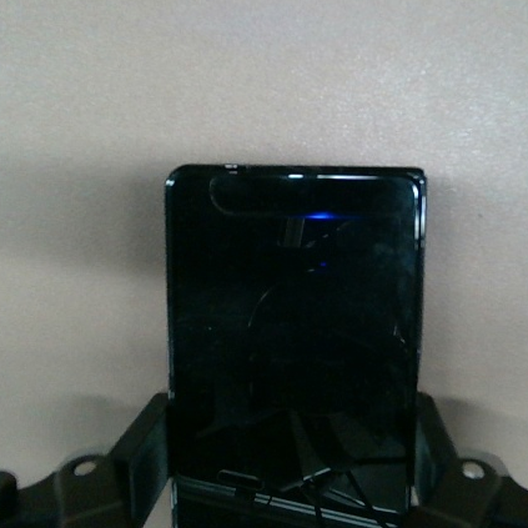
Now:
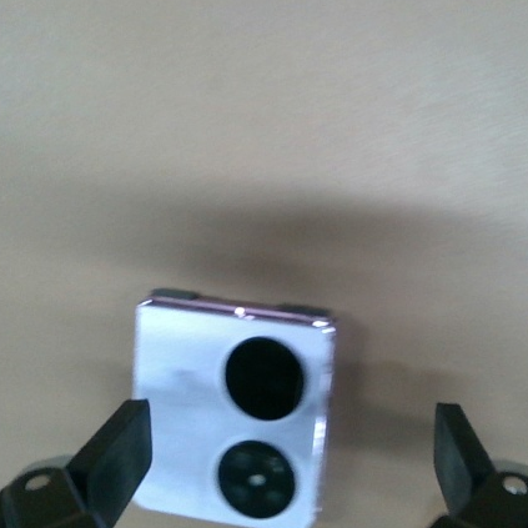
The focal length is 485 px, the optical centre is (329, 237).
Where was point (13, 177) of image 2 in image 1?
out of view
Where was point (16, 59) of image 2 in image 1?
out of view
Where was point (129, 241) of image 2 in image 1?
[44, 208]
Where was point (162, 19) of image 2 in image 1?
out of view
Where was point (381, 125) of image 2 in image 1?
[381, 49]
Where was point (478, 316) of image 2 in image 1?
[503, 295]
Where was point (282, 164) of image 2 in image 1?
[251, 101]
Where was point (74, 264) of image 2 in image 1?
out of view
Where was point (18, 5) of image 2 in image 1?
out of view
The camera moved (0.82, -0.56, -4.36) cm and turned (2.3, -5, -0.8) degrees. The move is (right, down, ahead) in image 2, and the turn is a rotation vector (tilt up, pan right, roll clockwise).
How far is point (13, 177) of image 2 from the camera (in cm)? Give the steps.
Match in image 1: out of view, so can't triangulate
Depth ≈ 19.9 cm
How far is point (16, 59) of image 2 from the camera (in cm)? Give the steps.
Match in image 1: out of view, so can't triangulate
Depth ≈ 19.4 cm
